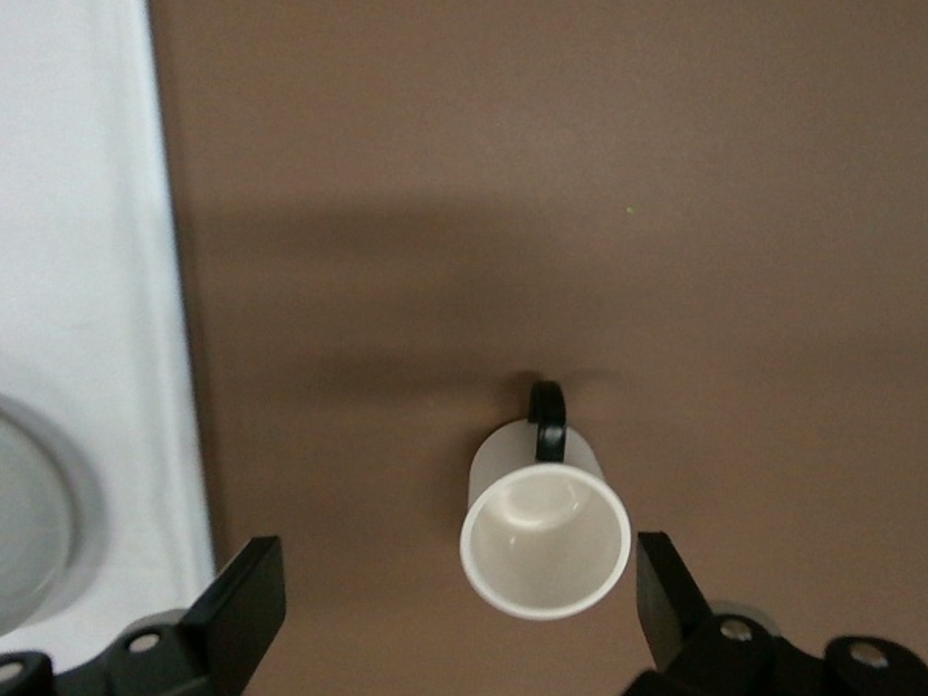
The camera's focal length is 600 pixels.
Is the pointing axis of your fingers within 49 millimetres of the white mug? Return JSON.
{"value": false}

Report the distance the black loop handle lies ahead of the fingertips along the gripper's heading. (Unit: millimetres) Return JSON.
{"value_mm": 199}

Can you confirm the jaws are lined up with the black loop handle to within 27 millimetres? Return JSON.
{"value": false}

